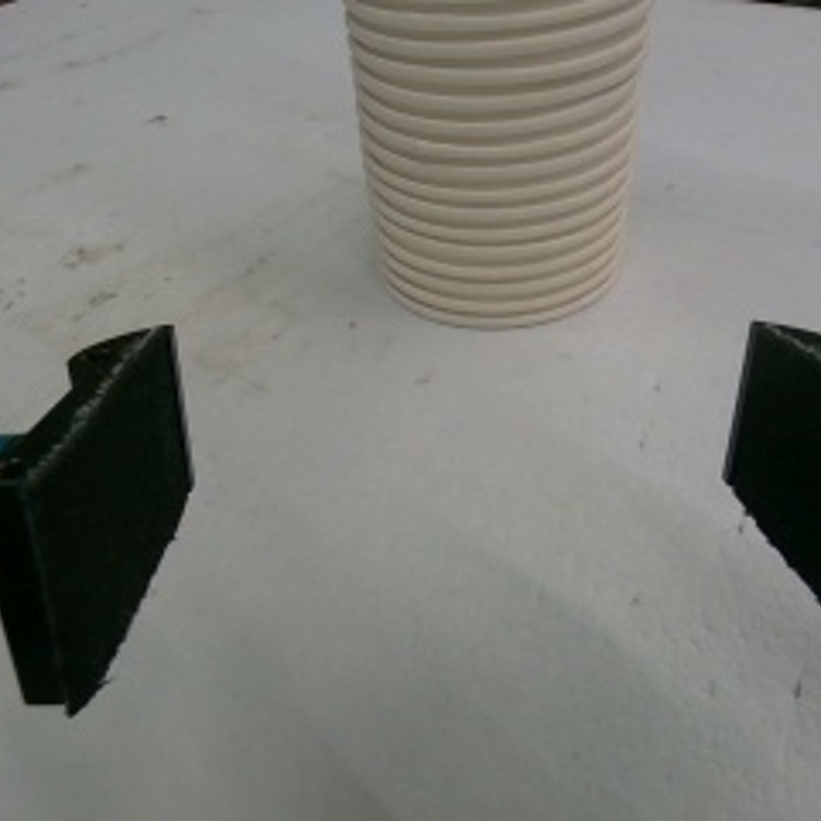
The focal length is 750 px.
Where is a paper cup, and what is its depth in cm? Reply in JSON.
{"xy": [494, 80], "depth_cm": 15.5}
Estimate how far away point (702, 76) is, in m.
0.299
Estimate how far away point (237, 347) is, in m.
0.201
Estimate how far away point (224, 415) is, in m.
0.181
